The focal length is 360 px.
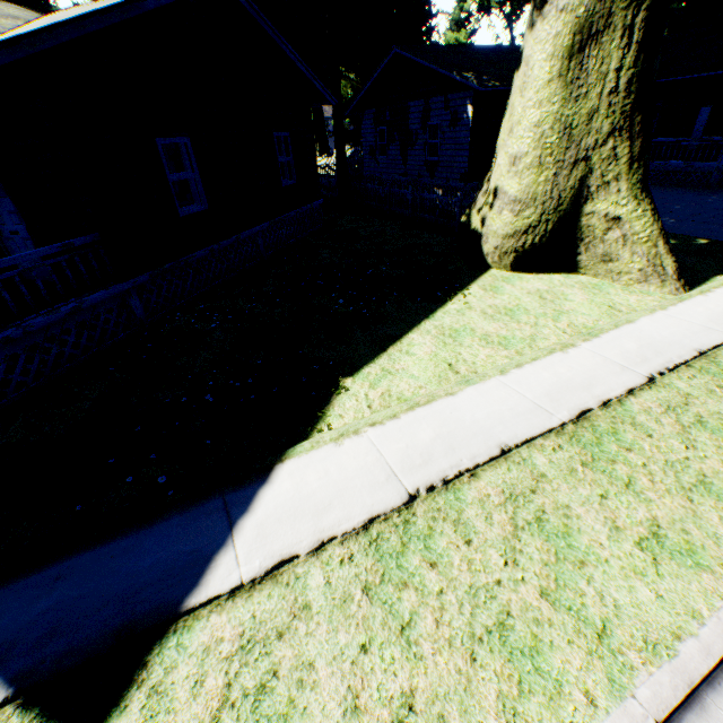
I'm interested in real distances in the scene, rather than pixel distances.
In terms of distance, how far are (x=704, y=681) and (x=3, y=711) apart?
4855 mm

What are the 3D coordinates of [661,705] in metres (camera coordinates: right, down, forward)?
(1.92, 2.20, 2.31)

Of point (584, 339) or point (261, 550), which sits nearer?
point (261, 550)

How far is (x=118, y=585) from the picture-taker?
3.21 meters

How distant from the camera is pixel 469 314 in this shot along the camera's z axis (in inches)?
295

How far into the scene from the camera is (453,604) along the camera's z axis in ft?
9.45

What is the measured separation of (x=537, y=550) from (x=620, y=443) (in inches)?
73.8

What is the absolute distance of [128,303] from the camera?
7.71 metres

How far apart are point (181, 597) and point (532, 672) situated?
9.14ft

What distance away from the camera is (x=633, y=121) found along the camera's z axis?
24.2 feet

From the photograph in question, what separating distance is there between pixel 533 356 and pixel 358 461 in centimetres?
345

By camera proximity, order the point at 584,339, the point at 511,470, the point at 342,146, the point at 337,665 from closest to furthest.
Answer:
the point at 337,665 → the point at 511,470 → the point at 584,339 → the point at 342,146

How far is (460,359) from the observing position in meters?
6.07

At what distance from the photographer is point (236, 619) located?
2.90m

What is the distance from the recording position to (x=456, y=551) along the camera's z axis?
127 inches

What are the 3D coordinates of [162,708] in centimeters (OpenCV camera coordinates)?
(-136, 238, 247)

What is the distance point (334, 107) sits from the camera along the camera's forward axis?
1677 centimetres

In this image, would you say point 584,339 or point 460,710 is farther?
point 584,339

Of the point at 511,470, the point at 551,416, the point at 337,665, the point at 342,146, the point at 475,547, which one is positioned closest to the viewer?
the point at 337,665

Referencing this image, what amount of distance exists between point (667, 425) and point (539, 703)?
3.52m

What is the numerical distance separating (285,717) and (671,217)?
56.9 ft

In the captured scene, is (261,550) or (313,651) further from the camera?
(261,550)

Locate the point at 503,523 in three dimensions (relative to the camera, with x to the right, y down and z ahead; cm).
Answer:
(135, 154, 343)
